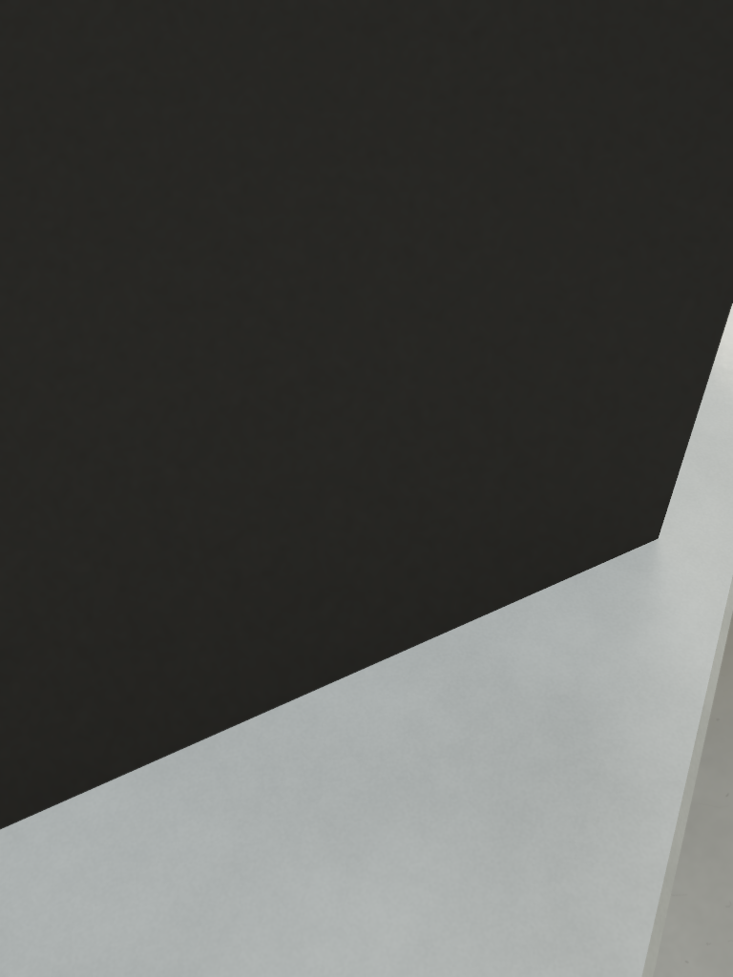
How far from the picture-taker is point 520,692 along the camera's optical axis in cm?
19.2

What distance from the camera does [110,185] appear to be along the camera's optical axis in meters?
0.105

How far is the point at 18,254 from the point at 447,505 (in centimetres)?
9.5

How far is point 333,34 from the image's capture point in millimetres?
107

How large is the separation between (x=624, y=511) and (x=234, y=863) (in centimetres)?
11.6

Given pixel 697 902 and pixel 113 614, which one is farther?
pixel 697 902

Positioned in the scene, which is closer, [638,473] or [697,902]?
[638,473]

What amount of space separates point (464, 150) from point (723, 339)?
195 millimetres

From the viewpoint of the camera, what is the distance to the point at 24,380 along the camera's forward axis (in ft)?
0.378

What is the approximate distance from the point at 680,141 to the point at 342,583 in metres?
0.098

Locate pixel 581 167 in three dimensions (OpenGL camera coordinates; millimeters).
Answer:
(33, 50, -138)

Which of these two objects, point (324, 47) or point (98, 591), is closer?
point (324, 47)

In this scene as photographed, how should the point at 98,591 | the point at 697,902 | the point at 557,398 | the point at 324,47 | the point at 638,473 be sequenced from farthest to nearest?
1. the point at 697,902
2. the point at 638,473
3. the point at 557,398
4. the point at 98,591
5. the point at 324,47

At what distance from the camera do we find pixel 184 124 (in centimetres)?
10.5

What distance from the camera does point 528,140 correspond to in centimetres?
13.0

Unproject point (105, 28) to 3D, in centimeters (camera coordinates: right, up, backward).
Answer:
(-2.8, 4.9, -9.5)

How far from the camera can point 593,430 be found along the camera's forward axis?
0.600 ft

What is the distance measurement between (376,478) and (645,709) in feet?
0.265

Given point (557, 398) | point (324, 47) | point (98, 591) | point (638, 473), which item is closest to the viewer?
point (324, 47)

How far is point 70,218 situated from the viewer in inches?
4.14

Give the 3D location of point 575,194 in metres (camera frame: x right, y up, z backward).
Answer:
(0.033, 0.047, -0.141)

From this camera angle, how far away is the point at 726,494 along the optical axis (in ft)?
0.779

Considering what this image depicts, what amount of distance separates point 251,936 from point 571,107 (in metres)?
0.146
